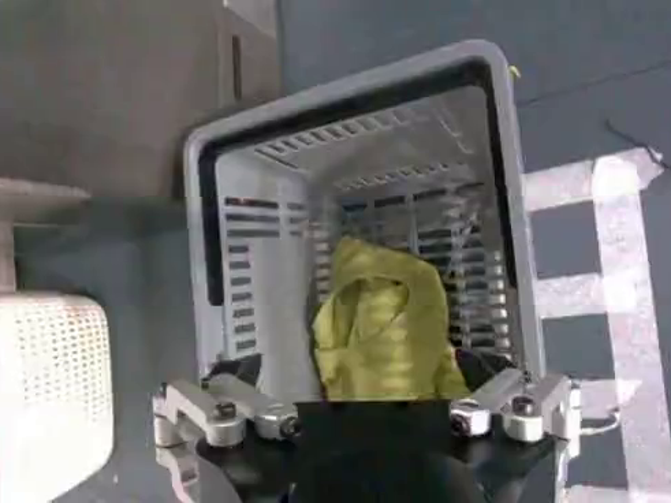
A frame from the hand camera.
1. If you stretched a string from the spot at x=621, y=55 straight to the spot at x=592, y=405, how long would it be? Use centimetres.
36.5
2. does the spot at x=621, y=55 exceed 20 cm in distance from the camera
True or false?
True.
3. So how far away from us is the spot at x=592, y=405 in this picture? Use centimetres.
47.0
